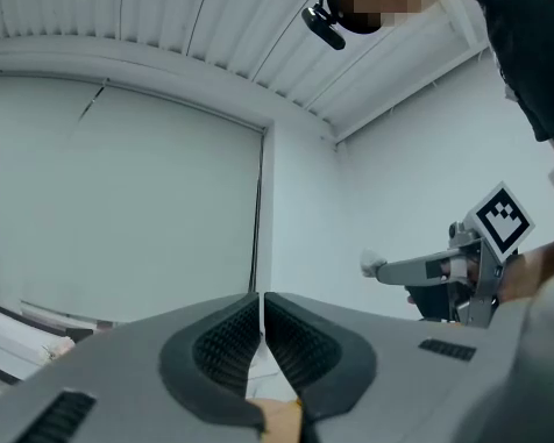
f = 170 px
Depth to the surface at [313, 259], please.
1.52 m
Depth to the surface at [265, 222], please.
1.47 m
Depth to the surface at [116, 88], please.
0.95 m
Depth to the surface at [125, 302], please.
0.85 m
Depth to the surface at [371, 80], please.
1.42 m
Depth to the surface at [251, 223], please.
1.52 m
